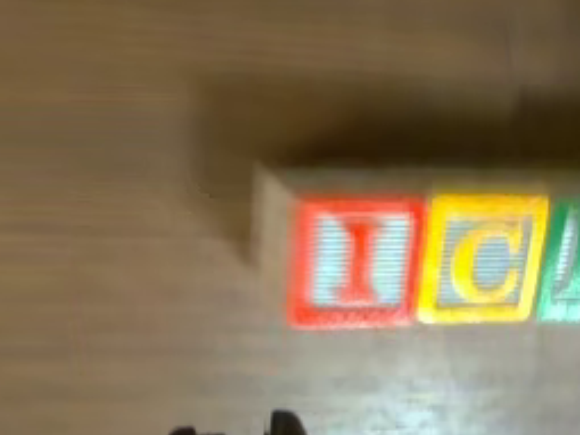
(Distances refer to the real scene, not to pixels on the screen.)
> Judging from the image, how far is pixel (35, 370) from pixel (524, 194)? Answer in a sentence.
I'd say 12.5 cm.
> Guess how far pixel (21, 78) is from the lens. Tell me briefly.
16.1 cm or so.
> Quick one: depth of pixel (205, 276)? Answer in a sentence.
I'd say 18.7 cm.
> Need depth of pixel (192, 395) from the camera. Tell me briefly.
About 19.5 cm.
> Of pixel (462, 165) and pixel (524, 194), which has the smaller depth? Tell me briefly.
Should be pixel (524, 194).
> Tell me the distance between pixel (21, 78) and pixel (462, 165). Tell me briefly.
Roughly 11.4 cm.
> Checking: how far is pixel (35, 370) from my camera right now? Tell me briefly.
About 18.0 cm.
